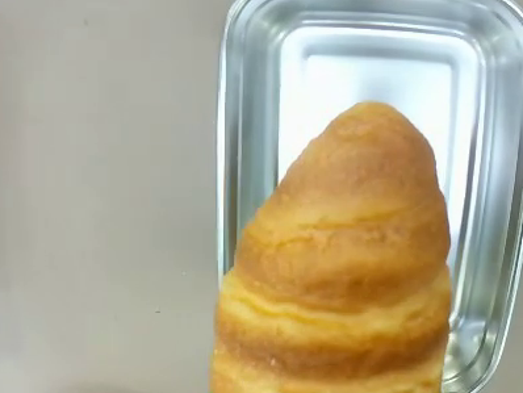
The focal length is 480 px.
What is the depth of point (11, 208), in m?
0.27
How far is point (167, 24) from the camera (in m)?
0.22
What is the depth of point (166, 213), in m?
0.26
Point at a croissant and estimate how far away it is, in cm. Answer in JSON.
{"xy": [335, 322], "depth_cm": 9.4}
